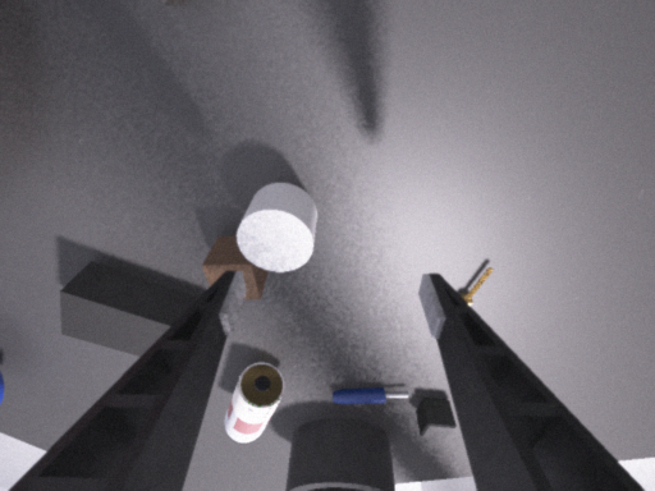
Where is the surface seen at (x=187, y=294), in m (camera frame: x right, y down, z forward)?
(-0.086, 0.030, 0.186)

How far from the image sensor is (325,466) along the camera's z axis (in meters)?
0.248

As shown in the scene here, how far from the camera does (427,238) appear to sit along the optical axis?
0.154m

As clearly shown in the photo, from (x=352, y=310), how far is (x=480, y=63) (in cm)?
13.8

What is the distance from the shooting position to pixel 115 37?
108 mm

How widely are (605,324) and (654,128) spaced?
0.407ft

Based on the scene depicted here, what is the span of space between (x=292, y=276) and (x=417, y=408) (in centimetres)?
17.3

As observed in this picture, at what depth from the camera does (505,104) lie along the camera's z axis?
0.380ft

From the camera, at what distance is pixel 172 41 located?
0.108 meters

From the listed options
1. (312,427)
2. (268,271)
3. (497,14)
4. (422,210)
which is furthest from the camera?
(312,427)

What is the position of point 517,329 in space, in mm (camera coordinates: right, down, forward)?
(121, 53, 193)

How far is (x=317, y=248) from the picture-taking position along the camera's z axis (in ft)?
0.528

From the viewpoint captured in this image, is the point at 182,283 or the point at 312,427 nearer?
the point at 182,283

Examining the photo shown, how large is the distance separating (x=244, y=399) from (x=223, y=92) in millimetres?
183

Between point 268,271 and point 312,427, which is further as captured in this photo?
point 312,427

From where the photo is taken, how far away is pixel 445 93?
114 mm

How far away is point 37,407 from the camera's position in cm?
28.8
